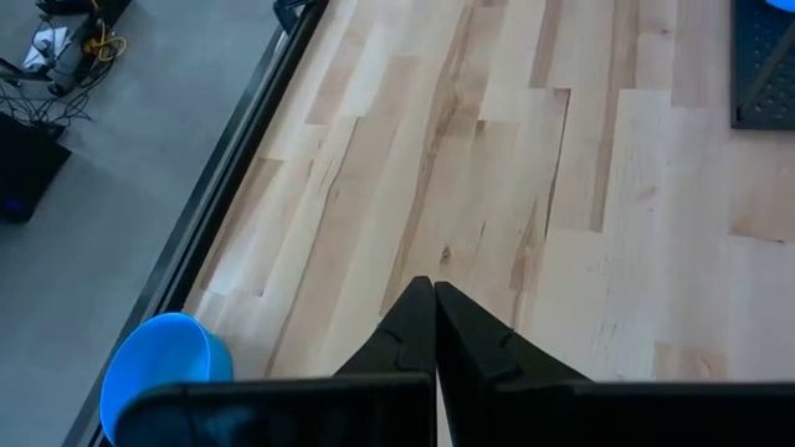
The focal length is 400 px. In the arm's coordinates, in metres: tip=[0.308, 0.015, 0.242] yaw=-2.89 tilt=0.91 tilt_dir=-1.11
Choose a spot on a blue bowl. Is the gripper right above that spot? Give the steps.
Blue bowl: at (169, 353)
Where the gripper would land: (496, 405)
Error right in the image ≈ -0.320 m
Error up in the image ≈ 0.056 m
Image right, in the arm's axes = (cos(yaw), sin(yaw)) = (cos(-2.89), sin(-2.89)) = (-0.969, -0.249)
Image up, in the arm's axes = (-sin(yaw), cos(yaw)) = (0.249, -0.969)
Move = error right × image right + error up × image up = -0.320 × (-0.969, -0.249) + 0.056 × (0.249, -0.969) = (0.324, 0.025) m
Target = tip + move = (0.308, 0.015) + (0.324, 0.025) = (0.632, 0.040) m
Length of the move = √(0.324² + 0.025²) = 0.325 m
Lined up (within 0.02 m)? 0.325 ≥ 0.02, so no
